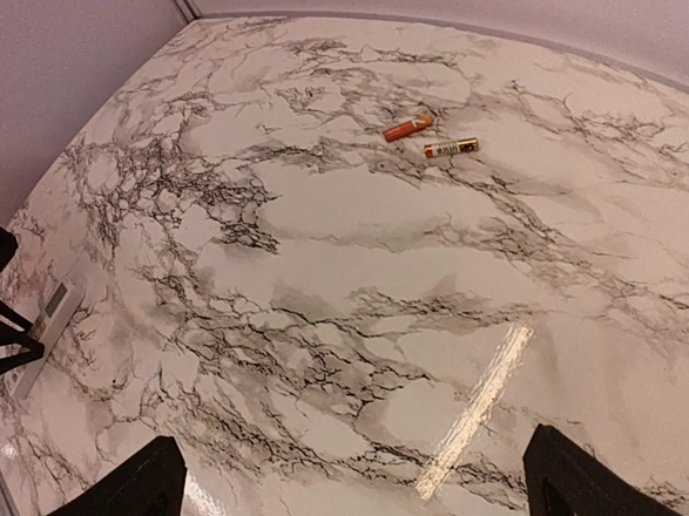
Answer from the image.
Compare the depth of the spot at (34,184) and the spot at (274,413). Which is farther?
The spot at (34,184)
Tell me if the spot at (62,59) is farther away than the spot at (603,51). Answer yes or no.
Yes
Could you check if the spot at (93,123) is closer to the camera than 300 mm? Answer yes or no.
No
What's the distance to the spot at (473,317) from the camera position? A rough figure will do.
Around 243 mm
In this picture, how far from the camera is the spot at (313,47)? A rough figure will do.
Around 457 mm
